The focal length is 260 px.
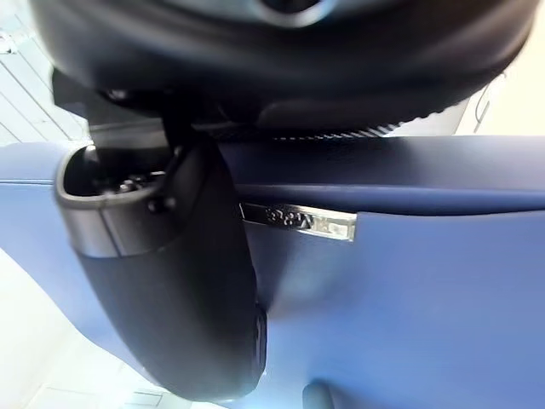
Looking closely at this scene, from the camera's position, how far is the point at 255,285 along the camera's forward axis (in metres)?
0.076

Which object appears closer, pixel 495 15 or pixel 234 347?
pixel 495 15

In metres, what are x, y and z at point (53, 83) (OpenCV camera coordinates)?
(-0.045, -0.025, 0.051)

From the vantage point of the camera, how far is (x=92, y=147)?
2.17 inches

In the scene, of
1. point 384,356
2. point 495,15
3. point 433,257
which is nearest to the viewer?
point 495,15

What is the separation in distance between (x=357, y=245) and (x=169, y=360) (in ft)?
0.192

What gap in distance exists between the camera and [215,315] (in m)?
0.064

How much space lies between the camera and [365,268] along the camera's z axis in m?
0.076

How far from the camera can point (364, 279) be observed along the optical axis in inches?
3.08

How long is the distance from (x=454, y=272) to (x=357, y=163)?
0.129 ft

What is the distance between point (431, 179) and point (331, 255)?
3.3 centimetres

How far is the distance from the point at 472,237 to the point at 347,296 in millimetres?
39

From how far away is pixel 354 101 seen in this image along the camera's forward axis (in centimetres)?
5.4

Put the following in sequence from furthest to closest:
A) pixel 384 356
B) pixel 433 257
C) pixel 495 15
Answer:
pixel 384 356 → pixel 433 257 → pixel 495 15

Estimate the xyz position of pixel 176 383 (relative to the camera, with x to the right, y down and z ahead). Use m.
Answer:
(-0.029, 0.050, 0.074)

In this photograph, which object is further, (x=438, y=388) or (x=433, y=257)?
(x=438, y=388)

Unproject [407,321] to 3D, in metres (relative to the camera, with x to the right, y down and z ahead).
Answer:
(0.042, 0.037, 0.084)

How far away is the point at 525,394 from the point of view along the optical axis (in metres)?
0.092

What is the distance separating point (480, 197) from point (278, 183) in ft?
0.156

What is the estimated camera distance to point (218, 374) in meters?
0.071

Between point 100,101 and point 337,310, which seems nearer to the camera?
point 100,101

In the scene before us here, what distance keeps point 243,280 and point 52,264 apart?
138 mm

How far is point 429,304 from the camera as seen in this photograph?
0.078 metres
